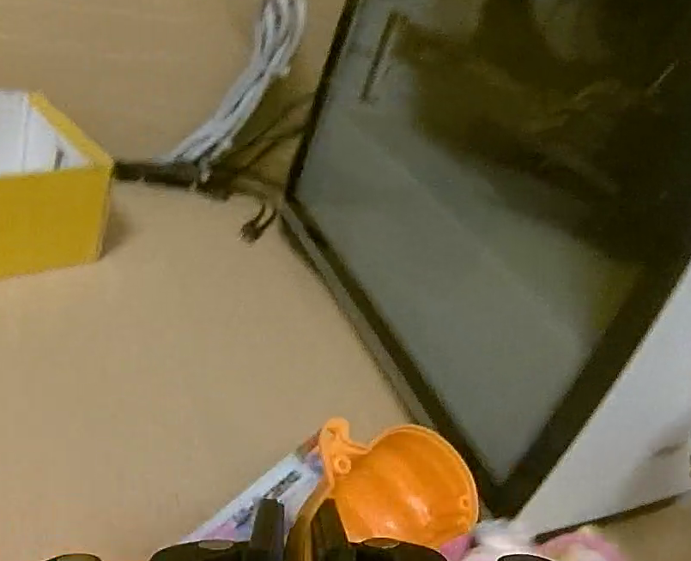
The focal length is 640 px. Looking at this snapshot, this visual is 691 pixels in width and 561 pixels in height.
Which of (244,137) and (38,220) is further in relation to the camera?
(244,137)

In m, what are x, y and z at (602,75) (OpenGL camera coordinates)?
(0.122, 0.099, -0.276)

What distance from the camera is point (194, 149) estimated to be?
21.49 inches

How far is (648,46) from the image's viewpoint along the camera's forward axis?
251mm

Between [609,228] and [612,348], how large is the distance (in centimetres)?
5.3

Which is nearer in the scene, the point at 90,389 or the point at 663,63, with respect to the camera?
the point at 663,63

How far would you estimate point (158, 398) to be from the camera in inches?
13.06

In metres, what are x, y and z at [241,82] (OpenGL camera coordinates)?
(-0.086, 0.172, -0.525)

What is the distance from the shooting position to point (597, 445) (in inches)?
11.09

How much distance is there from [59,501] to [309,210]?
1.075 feet

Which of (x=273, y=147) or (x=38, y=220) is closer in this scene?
(x=38, y=220)

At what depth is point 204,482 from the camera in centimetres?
29.3

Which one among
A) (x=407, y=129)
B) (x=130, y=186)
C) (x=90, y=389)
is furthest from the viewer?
(x=130, y=186)

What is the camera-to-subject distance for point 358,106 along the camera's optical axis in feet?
1.537

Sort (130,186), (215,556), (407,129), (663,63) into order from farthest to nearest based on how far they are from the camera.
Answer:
(130,186)
(407,129)
(663,63)
(215,556)

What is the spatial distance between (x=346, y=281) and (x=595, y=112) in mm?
228

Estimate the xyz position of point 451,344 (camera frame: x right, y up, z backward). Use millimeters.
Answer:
(61, -35, -357)

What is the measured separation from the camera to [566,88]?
0.297m

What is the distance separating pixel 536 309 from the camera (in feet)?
0.995

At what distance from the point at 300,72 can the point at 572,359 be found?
1.219 ft

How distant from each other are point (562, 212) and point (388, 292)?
152 millimetres

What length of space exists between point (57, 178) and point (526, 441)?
30.7 cm

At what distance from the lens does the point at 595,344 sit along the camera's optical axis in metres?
0.269
